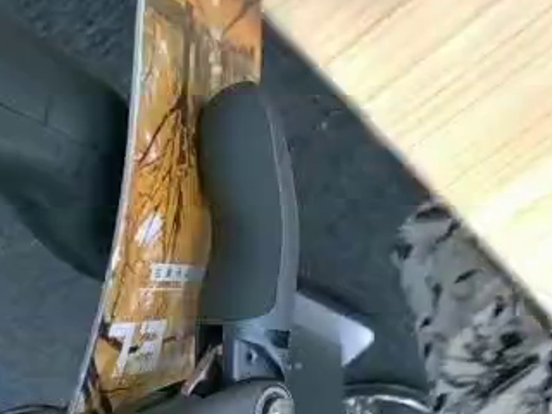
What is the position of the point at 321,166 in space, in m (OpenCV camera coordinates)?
(0.059, -0.054, 1.050)

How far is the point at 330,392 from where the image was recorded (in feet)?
3.829

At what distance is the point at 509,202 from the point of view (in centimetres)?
22.3

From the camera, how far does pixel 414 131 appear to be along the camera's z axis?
204 millimetres

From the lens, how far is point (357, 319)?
3.993 feet

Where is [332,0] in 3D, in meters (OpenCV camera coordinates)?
(0.012, -0.047, 0.179)

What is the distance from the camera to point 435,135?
0.206 meters

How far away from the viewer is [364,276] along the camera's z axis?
1185 mm

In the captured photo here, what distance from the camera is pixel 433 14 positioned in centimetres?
18.5

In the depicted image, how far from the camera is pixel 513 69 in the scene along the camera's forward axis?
197 mm

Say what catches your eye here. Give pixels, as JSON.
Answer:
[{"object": "orange picture card", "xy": [169, 138]}]
